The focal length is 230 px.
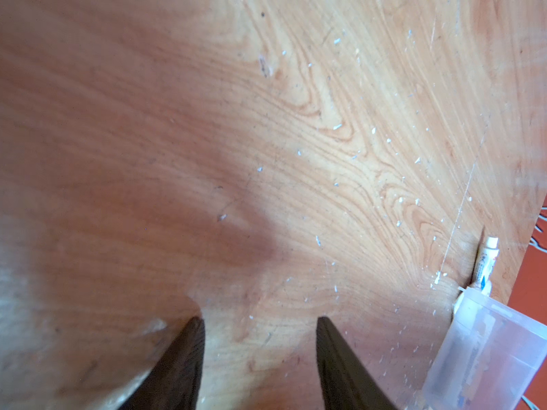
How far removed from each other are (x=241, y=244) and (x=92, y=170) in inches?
2.31

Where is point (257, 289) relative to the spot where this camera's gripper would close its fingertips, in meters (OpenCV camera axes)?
(-0.001, -0.010, 0.014)

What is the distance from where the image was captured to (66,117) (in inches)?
2.22

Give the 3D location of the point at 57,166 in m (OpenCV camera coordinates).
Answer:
(-0.058, -0.010, 0.058)

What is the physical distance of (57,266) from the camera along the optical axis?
62 millimetres

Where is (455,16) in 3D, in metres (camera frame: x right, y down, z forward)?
(0.130, -0.127, 0.171)

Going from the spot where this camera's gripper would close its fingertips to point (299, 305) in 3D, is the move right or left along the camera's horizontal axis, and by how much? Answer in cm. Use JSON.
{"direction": "right", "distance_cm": 2.1}

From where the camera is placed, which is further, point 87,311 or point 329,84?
point 329,84

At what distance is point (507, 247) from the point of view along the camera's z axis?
46.1 centimetres

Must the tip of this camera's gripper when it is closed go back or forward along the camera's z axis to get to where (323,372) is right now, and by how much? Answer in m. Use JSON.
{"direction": "back", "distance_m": 0.022}

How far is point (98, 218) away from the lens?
65mm

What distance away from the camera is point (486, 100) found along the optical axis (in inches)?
9.57

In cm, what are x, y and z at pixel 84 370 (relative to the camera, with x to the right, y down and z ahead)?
(-6.2, 5.1, 7.2)

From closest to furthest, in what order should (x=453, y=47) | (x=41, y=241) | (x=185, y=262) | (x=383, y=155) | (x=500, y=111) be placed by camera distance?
(x=41, y=241) → (x=185, y=262) → (x=383, y=155) → (x=453, y=47) → (x=500, y=111)

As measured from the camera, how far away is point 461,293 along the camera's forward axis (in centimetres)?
32.0

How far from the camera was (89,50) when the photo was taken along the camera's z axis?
5.7cm

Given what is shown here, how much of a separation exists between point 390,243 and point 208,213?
0.489ft

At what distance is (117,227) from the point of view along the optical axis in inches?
2.72

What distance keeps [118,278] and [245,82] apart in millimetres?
78

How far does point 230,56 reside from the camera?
80 millimetres

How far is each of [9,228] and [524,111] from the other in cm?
51.9

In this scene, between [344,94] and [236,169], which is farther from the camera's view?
[344,94]

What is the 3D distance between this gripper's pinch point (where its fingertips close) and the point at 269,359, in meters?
0.042

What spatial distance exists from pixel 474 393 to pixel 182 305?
36.4cm

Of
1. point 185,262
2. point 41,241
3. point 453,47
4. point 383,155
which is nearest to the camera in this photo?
point 41,241

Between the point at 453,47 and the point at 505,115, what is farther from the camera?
the point at 505,115

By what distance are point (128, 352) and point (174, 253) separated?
0.036m
